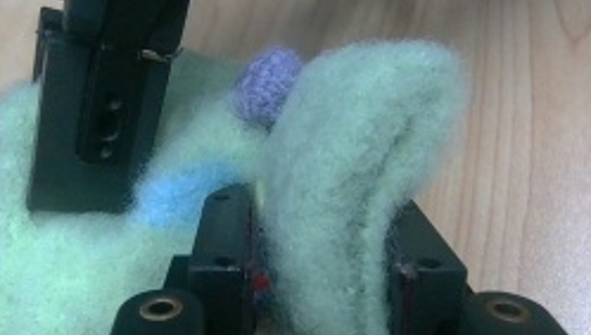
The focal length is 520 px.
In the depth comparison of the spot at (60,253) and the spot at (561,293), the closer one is the spot at (60,253).
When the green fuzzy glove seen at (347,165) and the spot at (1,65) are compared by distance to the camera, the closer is the green fuzzy glove seen at (347,165).
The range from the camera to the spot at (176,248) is 9 cm.
